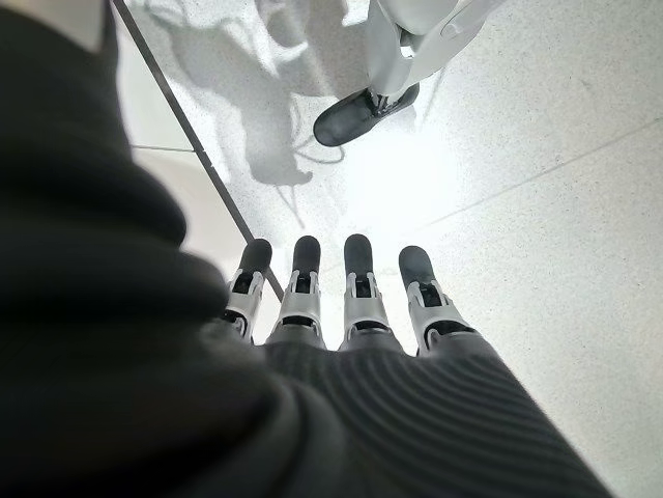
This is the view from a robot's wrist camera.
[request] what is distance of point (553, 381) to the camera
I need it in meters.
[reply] 0.565 meters
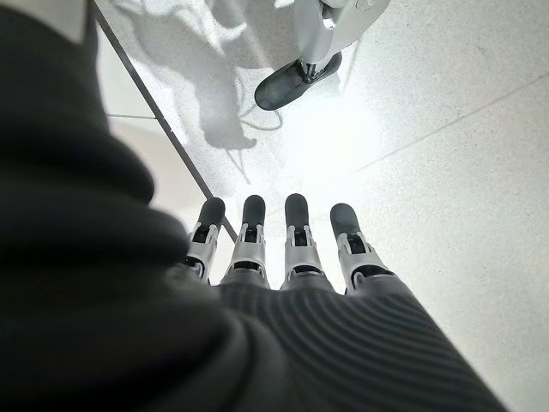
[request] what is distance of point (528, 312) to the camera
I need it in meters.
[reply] 0.550 meters
